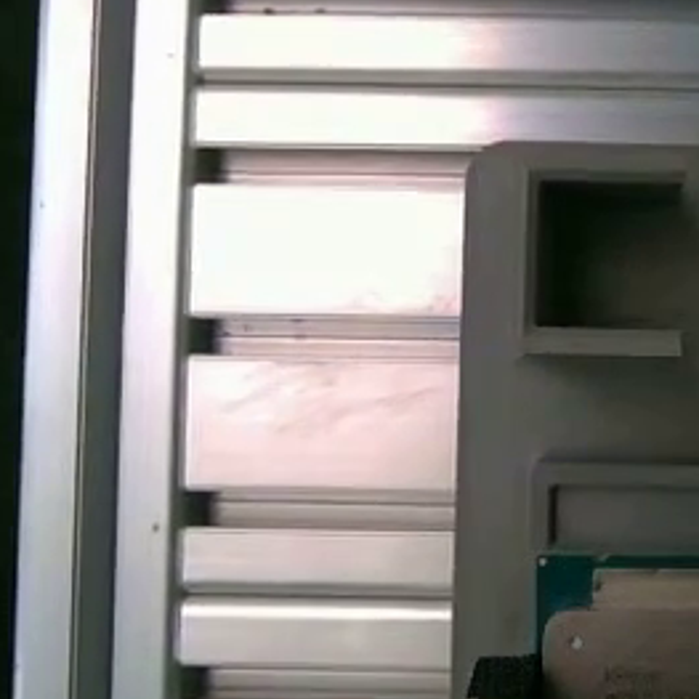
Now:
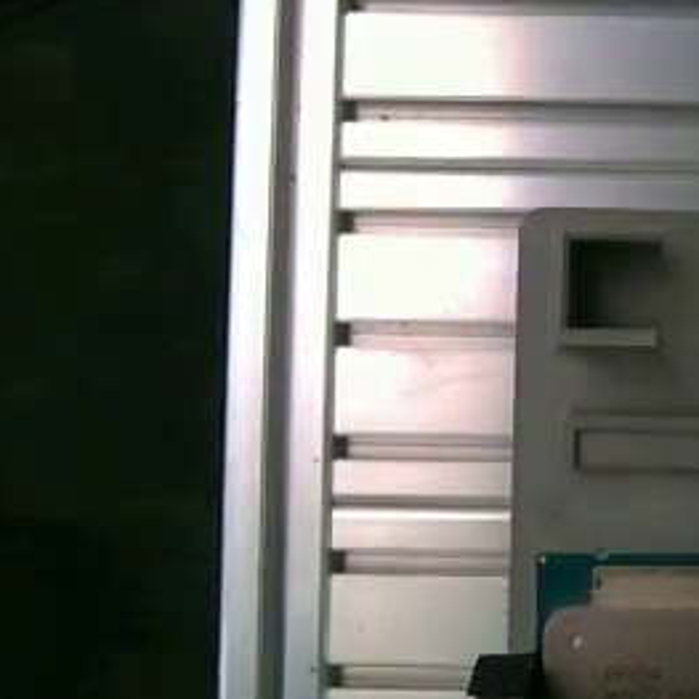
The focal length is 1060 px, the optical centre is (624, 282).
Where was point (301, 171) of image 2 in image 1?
[138, 93]
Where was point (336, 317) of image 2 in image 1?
[190, 309]
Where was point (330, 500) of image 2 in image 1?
[179, 590]
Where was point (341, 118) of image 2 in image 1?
[200, 11]
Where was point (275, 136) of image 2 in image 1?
[97, 36]
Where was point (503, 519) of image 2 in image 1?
[439, 617]
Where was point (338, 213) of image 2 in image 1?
[195, 153]
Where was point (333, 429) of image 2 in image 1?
[184, 480]
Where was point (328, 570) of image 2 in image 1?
[174, 695]
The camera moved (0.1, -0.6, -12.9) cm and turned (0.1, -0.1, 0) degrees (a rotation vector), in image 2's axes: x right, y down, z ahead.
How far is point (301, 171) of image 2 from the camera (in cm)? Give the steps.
Same point in image 1: (138, 93)
Lens distortion: small
Without the rotation = (138, 93) rotated by (-0.1, 0.1, 0) degrees = (140, 95)
Parallax in x = 140 − 301 = -161 px
Pixels from centre = 140 − 624 = -484 px
Depth = (focal length × move right − pixels from centre × move ahead) ÷ parallax = (1060 × 0.1 − (-484) × (-12.9)) ÷ (-161) = (106 − 6243.6) ÷ (-161) = -6137.6 ÷ (-161) = 38.1 cm
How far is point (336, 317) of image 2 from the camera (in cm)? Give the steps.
Same point in image 1: (190, 309)
Lens distortion: small
Without the rotation = (190, 309) rotated by (-0.1, 0.1, 0) degrees = (192, 311)
Parallax in x = 192 − 336 = -144 px
Pixels from centre = 192 − 624 = -432 px
Depth = (focal length × move right − pixels from centre × move ahead) ÷ parallax = (1060 × 0.1 − (-432) × (-12.9)) ÷ (-144) = (106 − 5572.8) ÷ (-144) = -5466.8 ÷ (-144) = 38.0 cm
